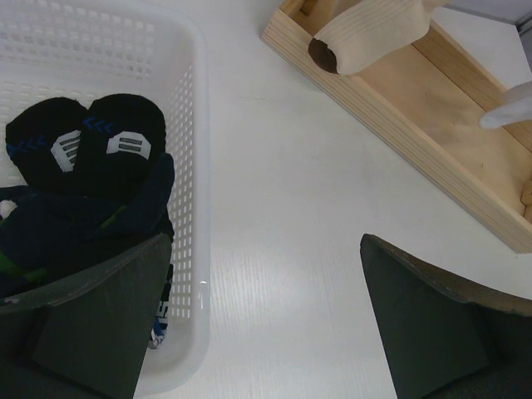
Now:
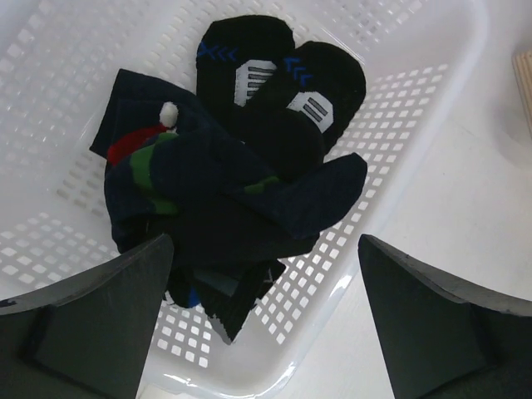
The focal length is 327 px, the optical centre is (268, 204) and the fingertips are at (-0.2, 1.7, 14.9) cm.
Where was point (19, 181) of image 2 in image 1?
out of view
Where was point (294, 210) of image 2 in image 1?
[138, 214]
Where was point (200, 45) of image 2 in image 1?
[7, 147]
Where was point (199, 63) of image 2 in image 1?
[15, 160]
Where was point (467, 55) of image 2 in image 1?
[197, 52]
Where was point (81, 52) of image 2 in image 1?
out of view
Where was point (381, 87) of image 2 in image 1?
[171, 103]
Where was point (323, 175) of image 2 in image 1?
[148, 181]
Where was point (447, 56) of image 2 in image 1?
[189, 60]
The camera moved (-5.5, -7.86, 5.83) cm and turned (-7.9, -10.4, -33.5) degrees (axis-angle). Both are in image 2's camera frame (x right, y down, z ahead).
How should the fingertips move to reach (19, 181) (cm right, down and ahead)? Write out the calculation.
Same point in image 1: out of view, so can't triangulate
Estimated depth ≈ 24.1 cm
Right of the camera ≈ -18.6 cm
Down from the camera ≈ -1.7 cm
Offset = (right, down, depth) - fingertips = (-18.6, -1.7, 24.1) - (-0.2, 1.7, 14.9) = (-18.4, -3.4, 9.2) cm
Between the fingers? no
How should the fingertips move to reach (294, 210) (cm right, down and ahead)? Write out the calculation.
Same point in image 1: (138, 214)
Lens distortion: small
With the camera's turn undone = (138, 214) rotated by (7.9, 10.4, 33.5) degrees = (226, 117)
Shift in y = 117 - 210 = -93 px
Pixels from centre = 117 - 204 = -87 px
Depth = (focal length × move down - pixels from centre × move ahead) / shift = (327 × (-7.86) - (-87) × 5.83) / (-93) = (-2570.22 - (-507.21)) / (-93) = -2063.01 / (-93) = 22.2 cm
Right of the camera = (x - centre x) × depth / focal length = (294 - 268) × 22.2 / 327 = 1.8 cm
Down from the camera = (y - centre y) × depth / focal length = (210 - 204) × 22.2 / 327 = 0.4 cm
Offset = (right, down, depth) - fingertips = (1.8, 0.4, 22.2) - (-0.2, 1.7, 14.9) = (2.0, -1.3, 7.3) cm
Between the fingers? no
